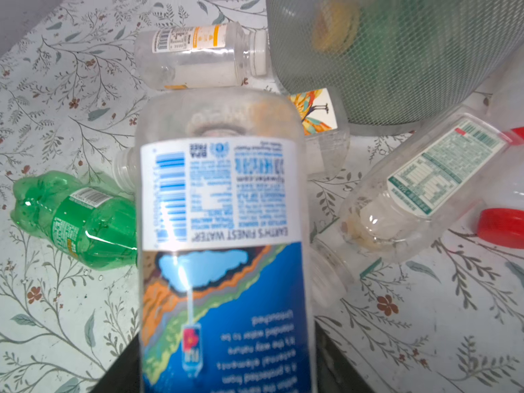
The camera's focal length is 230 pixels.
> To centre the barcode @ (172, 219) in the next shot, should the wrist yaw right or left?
left
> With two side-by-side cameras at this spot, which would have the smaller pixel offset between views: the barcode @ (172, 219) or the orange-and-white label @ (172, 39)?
the orange-and-white label
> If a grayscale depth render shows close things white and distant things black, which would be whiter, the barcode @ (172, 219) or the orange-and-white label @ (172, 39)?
the barcode
